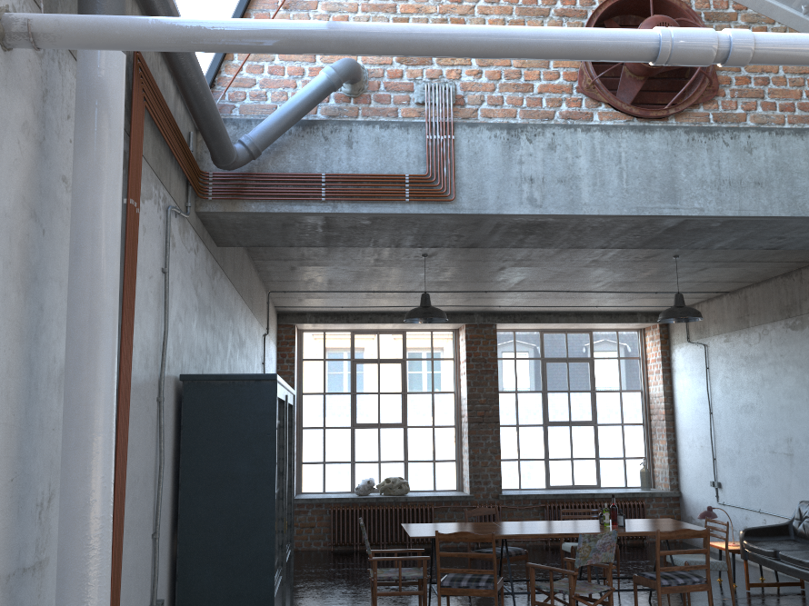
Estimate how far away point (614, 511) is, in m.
8.69
